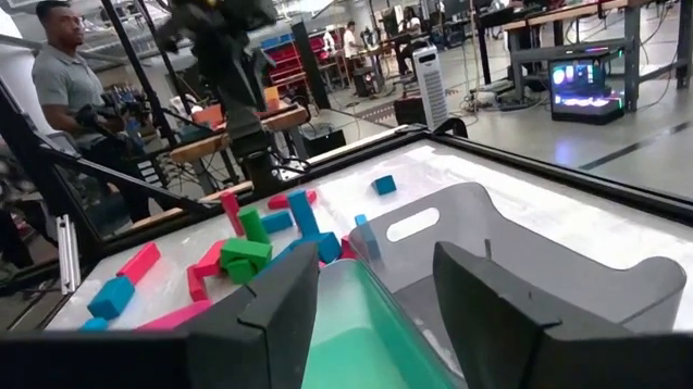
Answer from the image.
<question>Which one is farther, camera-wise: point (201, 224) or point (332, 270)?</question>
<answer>Point (201, 224).</answer>
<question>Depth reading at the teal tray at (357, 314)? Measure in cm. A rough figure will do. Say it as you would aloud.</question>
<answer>Thirty-two centimetres.</answer>
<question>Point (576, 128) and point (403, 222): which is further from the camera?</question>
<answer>Point (576, 128).</answer>
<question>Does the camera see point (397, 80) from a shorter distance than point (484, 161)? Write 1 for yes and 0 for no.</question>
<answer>0</answer>
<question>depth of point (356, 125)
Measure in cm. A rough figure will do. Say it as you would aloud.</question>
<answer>Three hundred fifty-nine centimetres.</answer>
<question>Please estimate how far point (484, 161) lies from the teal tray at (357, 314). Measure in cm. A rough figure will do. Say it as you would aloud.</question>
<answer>Thirty-eight centimetres.</answer>
